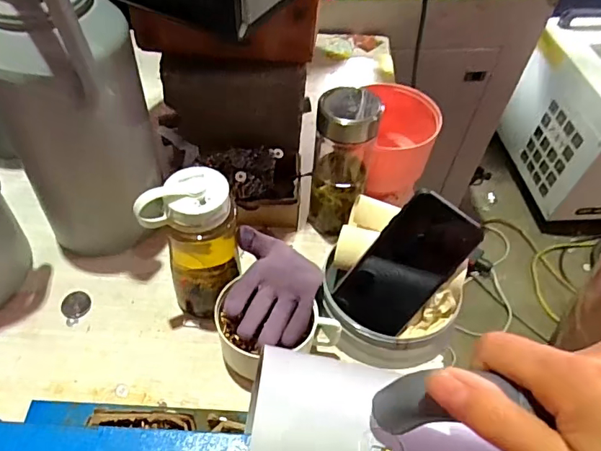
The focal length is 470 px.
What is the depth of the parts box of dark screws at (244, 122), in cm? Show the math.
Edge pixels: (241, 61), (241, 223)
True size: about 21.9 cm
Size in the image = 223 - 61 = 162 px
Depth = focal length * true size / size in the image = 470 * 21.9 / 162 = 63.5 cm
